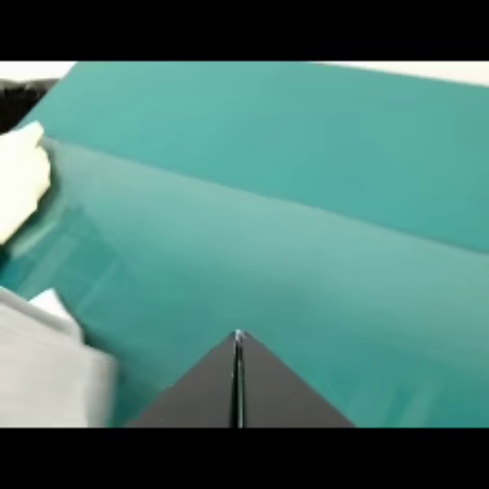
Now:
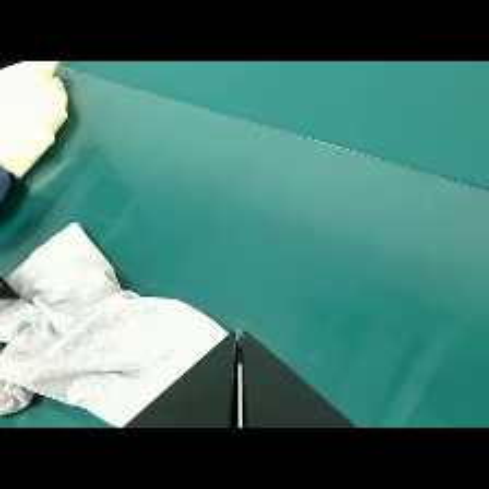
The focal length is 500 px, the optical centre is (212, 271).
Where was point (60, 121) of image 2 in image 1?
[42, 189]
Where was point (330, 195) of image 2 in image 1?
[305, 253]
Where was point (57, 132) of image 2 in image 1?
[40, 199]
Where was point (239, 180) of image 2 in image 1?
[216, 240]
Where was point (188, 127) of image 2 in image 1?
[167, 192]
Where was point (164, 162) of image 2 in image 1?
[144, 225]
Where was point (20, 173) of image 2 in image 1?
[3, 240]
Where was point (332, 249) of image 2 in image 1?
[309, 306]
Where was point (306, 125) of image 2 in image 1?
[279, 188]
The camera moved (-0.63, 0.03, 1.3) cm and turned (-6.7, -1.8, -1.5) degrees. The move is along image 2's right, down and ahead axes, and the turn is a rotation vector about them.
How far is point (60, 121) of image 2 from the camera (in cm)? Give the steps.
Match in image 1: (42, 189)
Lens distortion: small
Without the rotation = (42, 189) rotated by (6.7, 1.8, 1.5) degrees = (58, 124)
Parallax in y = 124 − 121 = 3 px, too small to triangulate
Depth by eye ≈ 85.9 cm
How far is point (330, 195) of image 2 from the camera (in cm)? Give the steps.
Match in image 1: (305, 253)
Lens distortion: small
Without the rotation = (305, 253) rotated by (6.7, 1.8, 1.5) degrees = (324, 196)
Parallax in x = 324 − 330 = -6 px, too small to triangulate
Depth by eye ≈ 64.2 cm
